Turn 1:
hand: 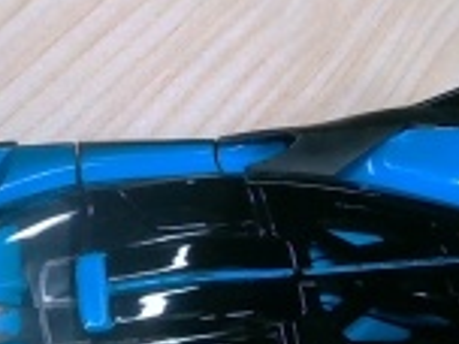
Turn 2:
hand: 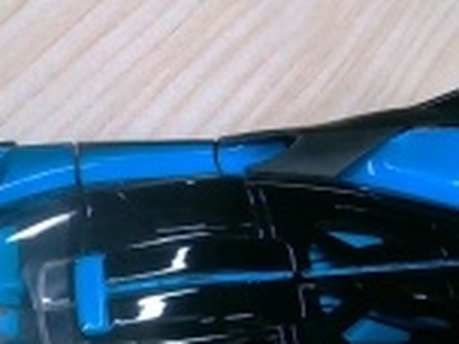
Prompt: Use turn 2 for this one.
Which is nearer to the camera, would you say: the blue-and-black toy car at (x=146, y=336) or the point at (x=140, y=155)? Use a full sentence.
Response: Looking at the blue-and-black toy car at (x=146, y=336) and the point at (x=140, y=155), the camera sits closer to the blue-and-black toy car at (x=146, y=336).

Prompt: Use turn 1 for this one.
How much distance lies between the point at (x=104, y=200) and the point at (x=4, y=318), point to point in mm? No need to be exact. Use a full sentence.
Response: Between the point at (x=104, y=200) and the point at (x=4, y=318), the distance is 23 millimetres.

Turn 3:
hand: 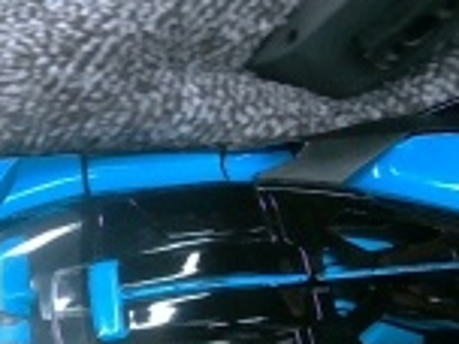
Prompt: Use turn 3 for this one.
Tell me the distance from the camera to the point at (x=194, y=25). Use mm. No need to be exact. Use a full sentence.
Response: Seen from the camera, the point at (x=194, y=25) lies at a depth of 115 millimetres.

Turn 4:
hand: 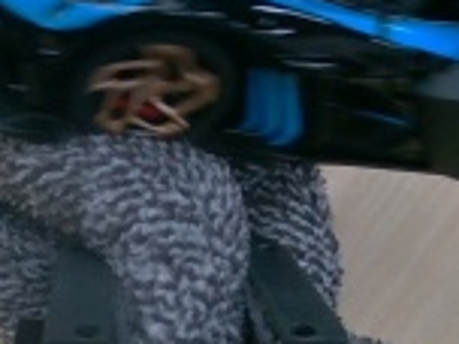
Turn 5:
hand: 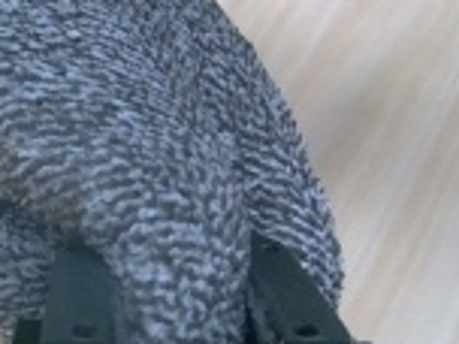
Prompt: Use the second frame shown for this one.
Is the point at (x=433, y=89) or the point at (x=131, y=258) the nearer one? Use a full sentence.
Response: Comparing how far the point at (x=433, y=89) and the point at (x=131, y=258) are from the camera, the nearer is the point at (x=131, y=258).

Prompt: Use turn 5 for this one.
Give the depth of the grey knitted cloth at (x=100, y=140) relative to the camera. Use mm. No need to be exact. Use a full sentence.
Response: The grey knitted cloth at (x=100, y=140) appears at a camera distance of 90 millimetres.

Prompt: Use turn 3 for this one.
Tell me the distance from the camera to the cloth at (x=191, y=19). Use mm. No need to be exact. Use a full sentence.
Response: The camera sees the cloth at (x=191, y=19) at a depth of 114 millimetres.

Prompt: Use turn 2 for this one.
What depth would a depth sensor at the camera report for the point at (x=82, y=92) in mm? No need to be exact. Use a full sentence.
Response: The point at (x=82, y=92) lies at roughly 146 millimetres from the camera.

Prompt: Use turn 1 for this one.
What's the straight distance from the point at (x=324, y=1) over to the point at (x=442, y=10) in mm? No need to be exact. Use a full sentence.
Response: The straight-line distance between the point at (x=324, y=1) and the point at (x=442, y=10) is 30 millimetres.

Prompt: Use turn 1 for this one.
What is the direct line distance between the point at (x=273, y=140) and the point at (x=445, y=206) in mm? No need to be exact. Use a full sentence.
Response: The distance from the point at (x=273, y=140) to the point at (x=445, y=206) is 29 millimetres.

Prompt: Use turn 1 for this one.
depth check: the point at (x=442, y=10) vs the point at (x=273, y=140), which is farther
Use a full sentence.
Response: Of the point at (x=442, y=10) and the point at (x=273, y=140), the more distant from the viewpoint is the point at (x=442, y=10).

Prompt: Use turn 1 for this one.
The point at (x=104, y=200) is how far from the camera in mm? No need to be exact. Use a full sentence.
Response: Relative to the camera, the point at (x=104, y=200) sits at a depth of 97 millimetres.

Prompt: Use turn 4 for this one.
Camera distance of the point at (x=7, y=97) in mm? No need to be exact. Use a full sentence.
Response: The estimated depth of the point at (x=7, y=97) from the camera is 82 millimetres.

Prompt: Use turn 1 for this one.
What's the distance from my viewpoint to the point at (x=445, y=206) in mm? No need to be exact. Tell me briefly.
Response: The point at (x=445, y=206) is at a depth of 112 millimetres.

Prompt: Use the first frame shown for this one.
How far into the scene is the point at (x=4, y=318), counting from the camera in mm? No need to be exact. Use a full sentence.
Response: The camera is separated from the point at (x=4, y=318) by 89 millimetres.

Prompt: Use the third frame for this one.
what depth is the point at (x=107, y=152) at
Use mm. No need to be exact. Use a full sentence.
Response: From the lens, the point at (x=107, y=152) is about 112 millimetres away.

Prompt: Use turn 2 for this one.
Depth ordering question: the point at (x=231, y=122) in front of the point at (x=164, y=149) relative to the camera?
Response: no

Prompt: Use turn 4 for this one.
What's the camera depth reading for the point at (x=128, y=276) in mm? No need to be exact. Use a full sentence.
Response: From where the picture was taken, the point at (x=128, y=276) is about 82 millimetres away.

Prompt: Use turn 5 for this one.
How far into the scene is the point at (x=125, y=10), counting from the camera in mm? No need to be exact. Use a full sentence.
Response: Looking through the camera, the point at (x=125, y=10) is about 107 millimetres away.

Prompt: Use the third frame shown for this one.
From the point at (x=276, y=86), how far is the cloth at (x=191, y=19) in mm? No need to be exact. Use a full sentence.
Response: Between the point at (x=276, y=86) and the cloth at (x=191, y=19), the distance is 22 millimetres.

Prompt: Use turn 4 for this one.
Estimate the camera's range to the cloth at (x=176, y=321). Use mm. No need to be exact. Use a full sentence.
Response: From the lens, the cloth at (x=176, y=321) is about 79 millimetres away.

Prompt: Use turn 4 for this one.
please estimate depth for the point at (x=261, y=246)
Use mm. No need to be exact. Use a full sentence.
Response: The point at (x=261, y=246) has a depth from the camera of 98 millimetres.

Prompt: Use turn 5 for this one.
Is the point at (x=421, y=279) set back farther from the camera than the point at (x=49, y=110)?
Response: yes

